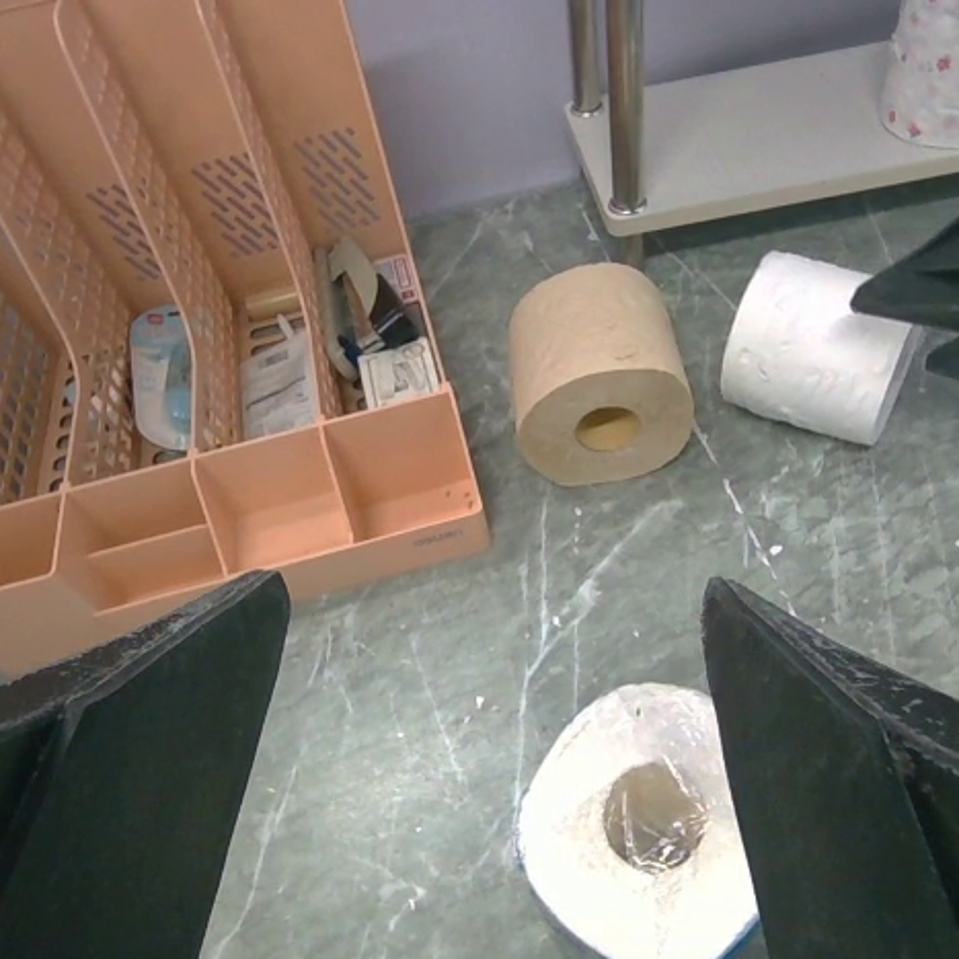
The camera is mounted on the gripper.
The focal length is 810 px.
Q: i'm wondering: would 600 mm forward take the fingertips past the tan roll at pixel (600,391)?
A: yes
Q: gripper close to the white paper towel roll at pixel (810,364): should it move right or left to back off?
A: left
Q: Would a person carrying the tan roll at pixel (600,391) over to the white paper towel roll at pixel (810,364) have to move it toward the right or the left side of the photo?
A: right
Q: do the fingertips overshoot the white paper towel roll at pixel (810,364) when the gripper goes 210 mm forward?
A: no
